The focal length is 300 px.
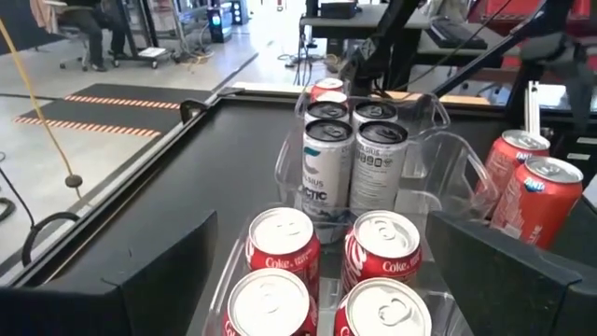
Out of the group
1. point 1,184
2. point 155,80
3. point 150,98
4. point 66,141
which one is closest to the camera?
point 1,184

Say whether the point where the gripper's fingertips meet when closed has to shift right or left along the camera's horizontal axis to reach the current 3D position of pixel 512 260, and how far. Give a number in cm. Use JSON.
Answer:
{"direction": "right", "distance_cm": 3.9}

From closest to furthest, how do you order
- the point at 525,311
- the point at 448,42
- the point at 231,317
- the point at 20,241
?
the point at 525,311 < the point at 231,317 < the point at 448,42 < the point at 20,241

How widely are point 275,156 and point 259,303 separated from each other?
411mm

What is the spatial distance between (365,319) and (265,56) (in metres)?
4.792

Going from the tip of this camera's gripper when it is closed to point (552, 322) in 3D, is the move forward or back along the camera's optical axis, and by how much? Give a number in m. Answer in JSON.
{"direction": "back", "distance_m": 0.049}

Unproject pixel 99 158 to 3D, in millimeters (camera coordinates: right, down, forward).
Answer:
(-1543, -99, 2291)

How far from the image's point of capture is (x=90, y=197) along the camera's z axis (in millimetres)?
1899

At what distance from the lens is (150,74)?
3.959 metres

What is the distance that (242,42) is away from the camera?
17.215 ft

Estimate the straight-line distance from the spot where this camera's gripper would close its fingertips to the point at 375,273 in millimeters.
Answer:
148

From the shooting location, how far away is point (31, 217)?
1.701m

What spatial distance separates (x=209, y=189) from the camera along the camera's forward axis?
0.508m

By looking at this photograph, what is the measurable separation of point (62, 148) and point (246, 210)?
2.680m

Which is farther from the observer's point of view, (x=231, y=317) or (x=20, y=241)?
(x=20, y=241)

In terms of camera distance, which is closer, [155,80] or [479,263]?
[479,263]

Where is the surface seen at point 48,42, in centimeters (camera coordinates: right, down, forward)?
(-407.3, -207.0, 481.2)

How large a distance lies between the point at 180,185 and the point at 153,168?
0.077 m

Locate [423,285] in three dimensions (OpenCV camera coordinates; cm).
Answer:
(14.3, 13.3, 35.2)

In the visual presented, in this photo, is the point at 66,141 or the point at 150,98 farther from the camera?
the point at 150,98

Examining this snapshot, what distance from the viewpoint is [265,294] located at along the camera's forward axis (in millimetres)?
205

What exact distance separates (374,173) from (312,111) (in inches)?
4.49

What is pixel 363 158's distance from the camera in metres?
0.327

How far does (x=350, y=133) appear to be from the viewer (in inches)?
13.04

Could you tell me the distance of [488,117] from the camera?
742mm

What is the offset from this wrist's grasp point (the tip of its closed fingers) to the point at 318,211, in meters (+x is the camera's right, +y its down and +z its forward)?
(0.011, 0.030, 0.257)

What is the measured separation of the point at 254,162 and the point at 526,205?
16.59 inches
